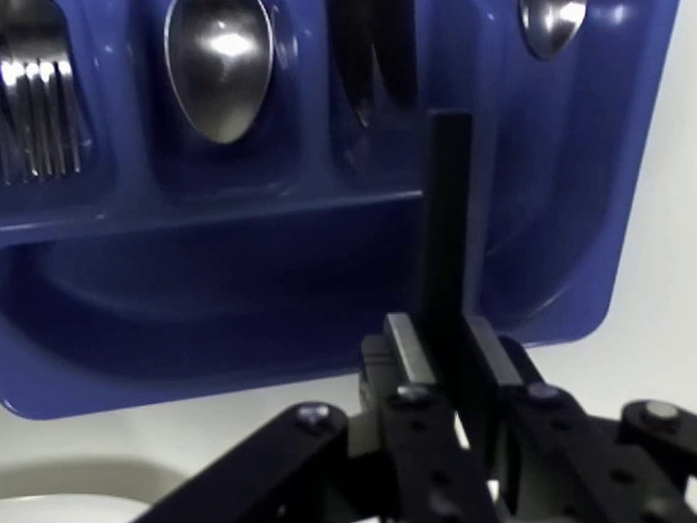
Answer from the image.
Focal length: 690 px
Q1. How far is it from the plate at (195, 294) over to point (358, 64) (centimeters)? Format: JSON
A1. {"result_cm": 13.3}

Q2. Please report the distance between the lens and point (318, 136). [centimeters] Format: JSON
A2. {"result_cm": 26.1}

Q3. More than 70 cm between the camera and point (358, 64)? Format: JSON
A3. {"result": false}

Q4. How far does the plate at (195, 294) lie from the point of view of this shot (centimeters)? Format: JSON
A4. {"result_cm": 33.1}

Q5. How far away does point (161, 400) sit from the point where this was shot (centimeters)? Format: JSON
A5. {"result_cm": 30.6}

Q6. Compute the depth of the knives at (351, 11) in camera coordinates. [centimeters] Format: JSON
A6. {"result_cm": 27.2}

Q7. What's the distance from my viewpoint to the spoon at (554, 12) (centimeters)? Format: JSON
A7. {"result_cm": 28.8}

